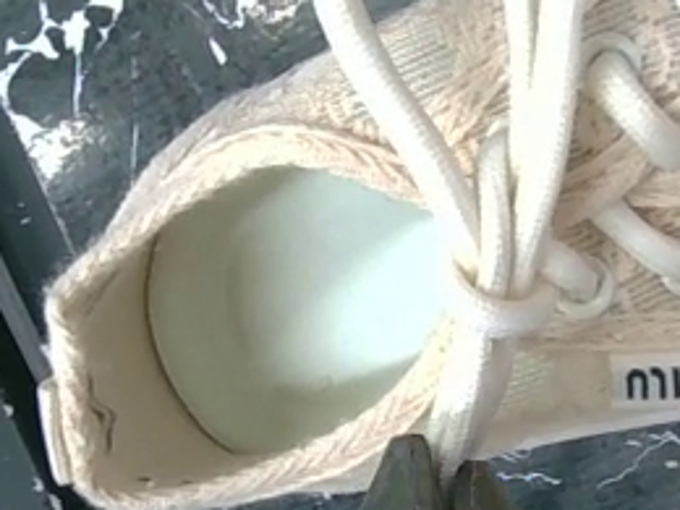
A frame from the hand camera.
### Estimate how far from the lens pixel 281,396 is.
around 189 mm

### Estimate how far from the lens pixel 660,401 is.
around 140 mm

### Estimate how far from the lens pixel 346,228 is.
around 180 mm

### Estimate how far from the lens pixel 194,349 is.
around 191 mm

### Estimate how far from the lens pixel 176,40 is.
around 243 mm

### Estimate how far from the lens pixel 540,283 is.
around 131 mm

